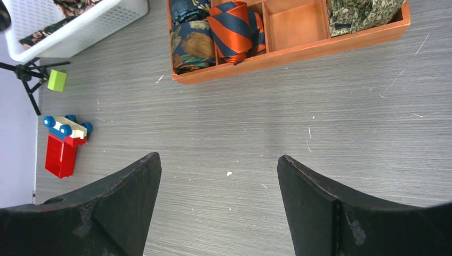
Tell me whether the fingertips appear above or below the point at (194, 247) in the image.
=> above
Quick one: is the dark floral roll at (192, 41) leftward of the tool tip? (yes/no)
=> yes
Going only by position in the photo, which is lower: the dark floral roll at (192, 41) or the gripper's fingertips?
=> the gripper's fingertips
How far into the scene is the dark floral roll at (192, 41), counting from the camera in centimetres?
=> 36 centimetres
